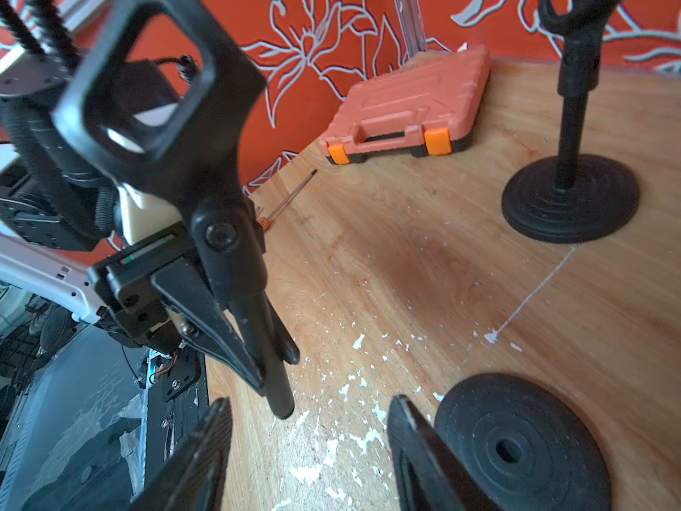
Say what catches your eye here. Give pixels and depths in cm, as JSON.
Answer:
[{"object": "screwdriver", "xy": [287, 201], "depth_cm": 60.1}]

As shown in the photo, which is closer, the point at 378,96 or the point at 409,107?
the point at 409,107

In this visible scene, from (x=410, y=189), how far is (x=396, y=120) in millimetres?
123

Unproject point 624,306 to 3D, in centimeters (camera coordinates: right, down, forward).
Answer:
(24.4, 4.1, 27.6)

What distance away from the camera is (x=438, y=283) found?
0.358 metres

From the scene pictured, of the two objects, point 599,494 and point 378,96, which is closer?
point 599,494

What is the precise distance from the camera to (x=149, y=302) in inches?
5.89

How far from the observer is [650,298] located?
27.2 centimetres

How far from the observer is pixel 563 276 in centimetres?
30.8

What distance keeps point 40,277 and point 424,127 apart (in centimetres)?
56.4

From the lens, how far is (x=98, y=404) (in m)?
0.506

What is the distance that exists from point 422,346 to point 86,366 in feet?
2.400

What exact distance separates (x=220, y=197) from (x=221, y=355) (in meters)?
0.102

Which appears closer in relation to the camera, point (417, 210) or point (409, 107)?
point (417, 210)

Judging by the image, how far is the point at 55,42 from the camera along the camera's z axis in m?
0.100

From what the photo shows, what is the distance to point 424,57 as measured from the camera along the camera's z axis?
0.697 meters

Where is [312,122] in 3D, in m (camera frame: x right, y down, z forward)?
(-0.075, -0.321, 0.729)

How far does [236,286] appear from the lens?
0.105 metres
